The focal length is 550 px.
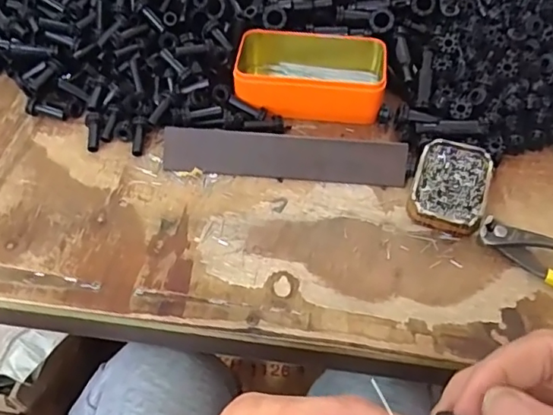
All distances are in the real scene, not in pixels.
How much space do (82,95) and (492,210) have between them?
39.7 cm

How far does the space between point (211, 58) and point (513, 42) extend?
29.5cm

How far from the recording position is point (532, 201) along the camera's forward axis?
47.3 centimetres

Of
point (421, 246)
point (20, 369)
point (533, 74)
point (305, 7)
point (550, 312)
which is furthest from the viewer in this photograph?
point (20, 369)

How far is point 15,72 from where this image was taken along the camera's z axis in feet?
1.817

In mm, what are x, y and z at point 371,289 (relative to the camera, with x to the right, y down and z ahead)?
(74, 64, 429)

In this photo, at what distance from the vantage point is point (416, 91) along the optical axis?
0.526m

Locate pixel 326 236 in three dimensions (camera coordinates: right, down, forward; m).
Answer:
(0.042, 0.024, 0.457)

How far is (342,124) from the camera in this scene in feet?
1.731

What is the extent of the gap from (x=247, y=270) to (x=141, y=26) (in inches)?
10.95

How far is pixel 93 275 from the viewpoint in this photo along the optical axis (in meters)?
0.431

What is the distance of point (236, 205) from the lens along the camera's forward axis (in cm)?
47.5

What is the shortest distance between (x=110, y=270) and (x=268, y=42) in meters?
0.283

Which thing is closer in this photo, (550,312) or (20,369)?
(550,312)

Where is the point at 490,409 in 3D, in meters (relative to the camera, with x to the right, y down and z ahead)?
(0.077, 0.073, 0.198)

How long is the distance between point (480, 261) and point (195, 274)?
0.755ft

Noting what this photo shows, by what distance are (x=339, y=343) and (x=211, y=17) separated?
0.347 metres

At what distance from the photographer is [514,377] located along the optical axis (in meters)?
0.208

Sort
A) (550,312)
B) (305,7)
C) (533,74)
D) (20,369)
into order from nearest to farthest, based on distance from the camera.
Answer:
(550,312), (533,74), (305,7), (20,369)

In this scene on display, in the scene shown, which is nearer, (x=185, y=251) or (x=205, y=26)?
(x=185, y=251)

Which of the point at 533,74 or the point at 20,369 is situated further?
the point at 20,369

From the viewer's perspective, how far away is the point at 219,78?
540 millimetres

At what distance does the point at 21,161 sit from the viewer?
19.79 inches
